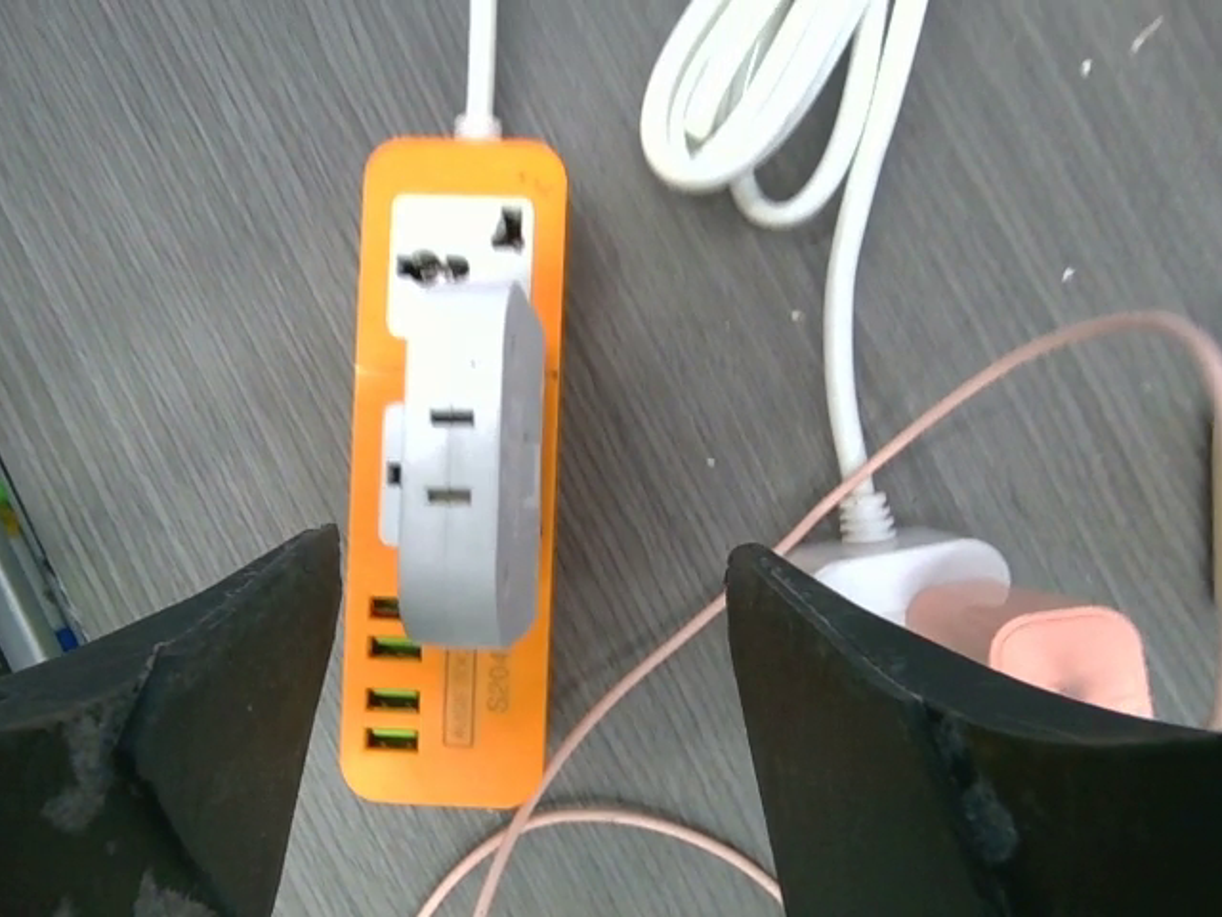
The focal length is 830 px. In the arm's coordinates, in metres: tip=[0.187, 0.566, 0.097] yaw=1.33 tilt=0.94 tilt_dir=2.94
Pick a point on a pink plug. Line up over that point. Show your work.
Pink plug: pixel (1062, 644)
Going straight down, the gripper lands at: (530, 554)
Error right in the picture: about 0.096 m
Error up in the picture: about -0.015 m
Picture right, in the arm's axes = (cos(yaw), sin(yaw)) = (cos(1.33), sin(1.33)) = (0.238, 0.971)
Picture up, in the arm's axes = (-sin(yaw), cos(yaw)) = (-0.971, 0.238)
Move = error right * picture right + error up * picture up = 0.096 * (0.238, 0.971) + (-0.015) * (-0.971, 0.238) = (0.037, 0.090) m
Target = tip + move = (0.187, 0.566) + (0.037, 0.090) = (0.224, 0.656) m
Length of the move = sqrt(0.037^2 + 0.090^2) = 0.097 m
Lined up before moving (within 0.02 m)? 0.097 >= 0.02, so no
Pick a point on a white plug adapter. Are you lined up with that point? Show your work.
White plug adapter: pixel (478, 344)
Going straight down, the gripper lands at: (530, 554)
Error right in the picture: about -0.007 m
Error up in the picture: about 0.034 m
Picture right, in the arm's axes = (cos(yaw), sin(yaw)) = (cos(1.33), sin(1.33)) = (0.238, 0.971)
Picture up, in the arm's axes = (-sin(yaw), cos(yaw)) = (-0.971, 0.238)
Move = error right * picture right + error up * picture up = -0.007 * (0.238, 0.971) + 0.034 * (-0.971, 0.238) = (-0.035, 0.001) m
Target = tip + move = (0.187, 0.566) + (-0.035, 0.001) = (0.152, 0.567) m
Length of the move = sqrt((-0.035)^2 + 0.001^2) = 0.035 m
Lined up (within 0.02 m)? 0.035 >= 0.02, so no
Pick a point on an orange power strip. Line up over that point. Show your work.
Orange power strip: pixel (443, 715)
Going straight down, the gripper lands at: (530, 554)
Error right in the picture: about -0.023 m
Error up in the picture: about -0.041 m
Picture right, in the arm's axes = (cos(yaw), sin(yaw)) = (cos(1.33), sin(1.33)) = (0.238, 0.971)
Picture up, in the arm's axes = (-sin(yaw), cos(yaw)) = (-0.971, 0.238)
Move = error right * picture right + error up * picture up = -0.023 * (0.238, 0.971) + (-0.041) * (-0.971, 0.238) = (0.034, -0.032) m
Target = tip + move = (0.187, 0.566) + (0.034, -0.032) = (0.221, 0.534) m
Length of the move = sqrt(0.034^2 + (-0.032)^2) = 0.047 m
Lined up before moving (within 0.02 m)? 0.047 >= 0.02, so no
